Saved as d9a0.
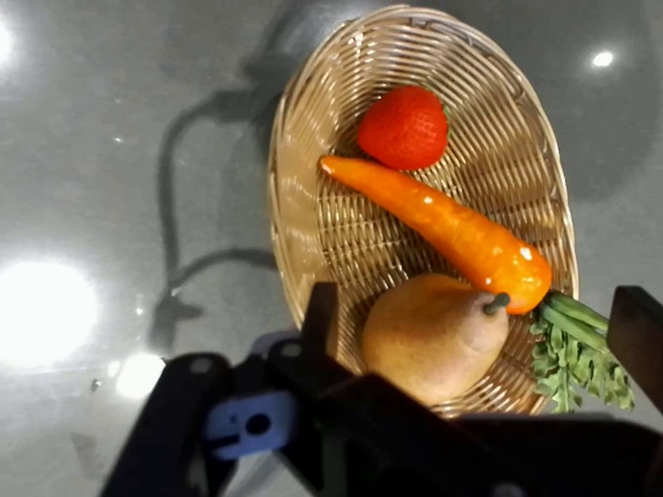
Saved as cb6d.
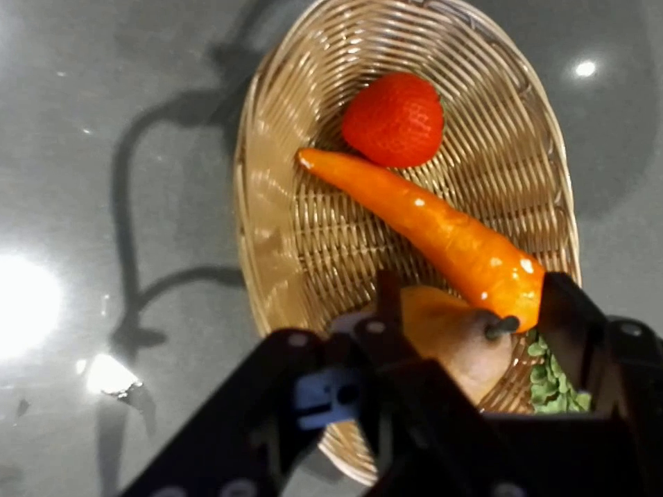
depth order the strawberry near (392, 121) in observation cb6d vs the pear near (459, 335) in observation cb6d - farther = strawberry
